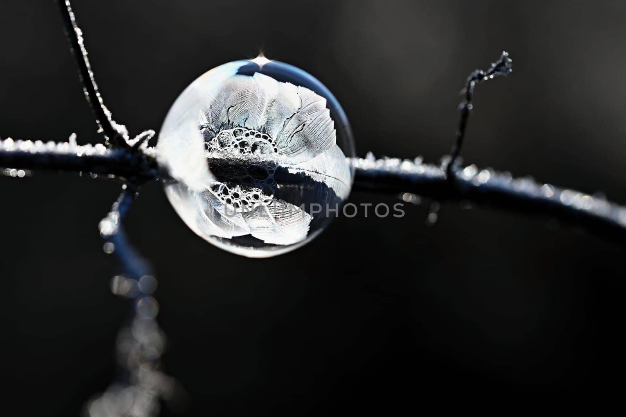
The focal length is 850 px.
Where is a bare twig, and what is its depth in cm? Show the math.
Position in the image: (468, 105)
Edge pixels: (447, 175), (503, 51)
Apparent size = √((503 - 447)² + (175 - 51)²) = 136 px
True size ≈ 2.1 cm
Depth = focal length · true size / apparent size = 850 · 2.1 / 136 = 13.1 cm
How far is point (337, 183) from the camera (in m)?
0.14
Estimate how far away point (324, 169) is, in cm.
13.7
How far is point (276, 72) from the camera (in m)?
0.14
